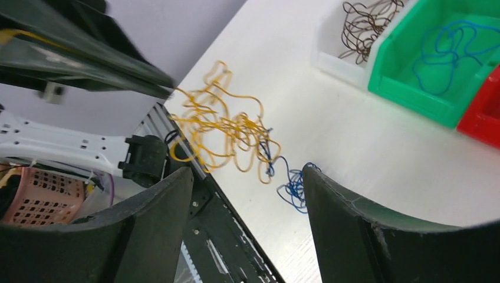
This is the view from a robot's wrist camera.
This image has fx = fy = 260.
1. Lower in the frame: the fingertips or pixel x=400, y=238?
Pixel x=400, y=238
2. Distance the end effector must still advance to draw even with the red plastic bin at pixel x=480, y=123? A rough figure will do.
106 mm
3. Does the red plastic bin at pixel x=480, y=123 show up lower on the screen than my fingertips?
No
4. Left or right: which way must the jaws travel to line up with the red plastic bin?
Right
